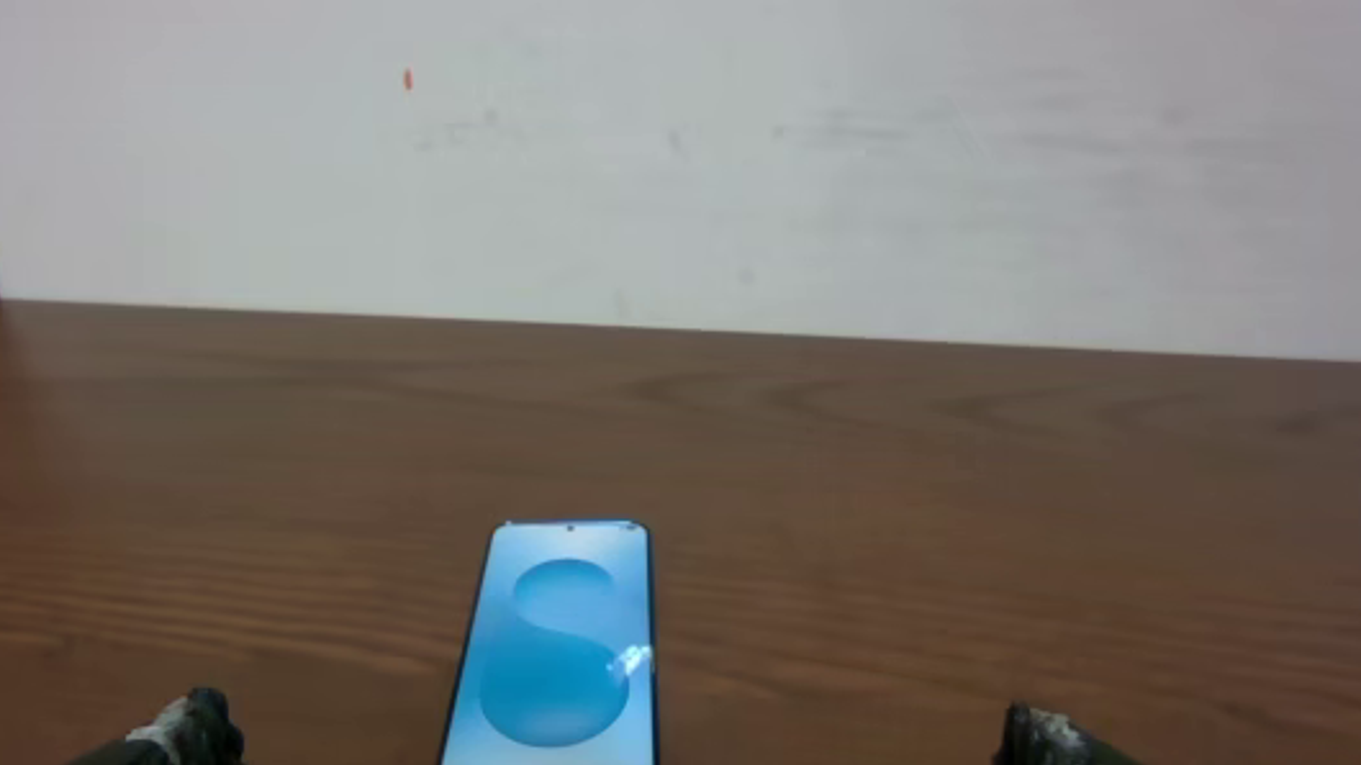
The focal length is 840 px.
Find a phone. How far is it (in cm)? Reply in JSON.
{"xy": [548, 761], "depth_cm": 28.1}
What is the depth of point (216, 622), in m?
0.347
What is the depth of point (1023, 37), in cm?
50.0
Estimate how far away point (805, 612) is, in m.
0.357
